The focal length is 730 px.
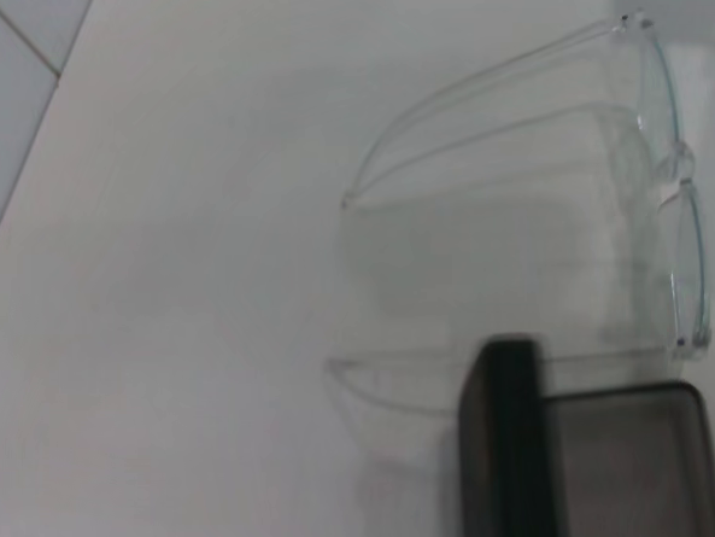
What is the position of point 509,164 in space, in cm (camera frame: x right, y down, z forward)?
(7.0, -4.8, 33.9)

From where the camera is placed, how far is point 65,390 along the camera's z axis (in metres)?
0.354

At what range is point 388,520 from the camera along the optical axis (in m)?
0.281

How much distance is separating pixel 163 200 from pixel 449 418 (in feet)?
0.644

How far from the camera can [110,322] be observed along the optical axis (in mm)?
365

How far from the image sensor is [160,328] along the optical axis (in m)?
0.354

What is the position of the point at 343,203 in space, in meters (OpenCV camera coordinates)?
(-0.007, -0.032, 0.357)

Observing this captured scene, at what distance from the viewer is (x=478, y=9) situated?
388mm

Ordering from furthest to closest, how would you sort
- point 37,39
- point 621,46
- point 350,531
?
point 37,39 > point 621,46 > point 350,531

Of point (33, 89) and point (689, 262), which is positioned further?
point (33, 89)

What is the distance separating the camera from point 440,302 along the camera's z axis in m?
0.316

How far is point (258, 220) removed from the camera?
367 millimetres

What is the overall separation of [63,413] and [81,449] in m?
0.023

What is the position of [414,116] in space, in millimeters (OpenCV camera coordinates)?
(28, -76, 368)

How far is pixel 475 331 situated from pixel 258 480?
0.358 feet

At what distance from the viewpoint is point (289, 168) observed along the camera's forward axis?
377mm

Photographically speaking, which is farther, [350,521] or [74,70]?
[74,70]

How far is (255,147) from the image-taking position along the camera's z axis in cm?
39.0

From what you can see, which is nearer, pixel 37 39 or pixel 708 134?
pixel 708 134

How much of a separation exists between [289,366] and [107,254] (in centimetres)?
12.9

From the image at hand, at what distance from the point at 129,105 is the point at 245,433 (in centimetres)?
22.1

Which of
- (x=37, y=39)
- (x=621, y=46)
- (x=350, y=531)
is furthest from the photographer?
(x=37, y=39)

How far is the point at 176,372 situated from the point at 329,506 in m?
0.099
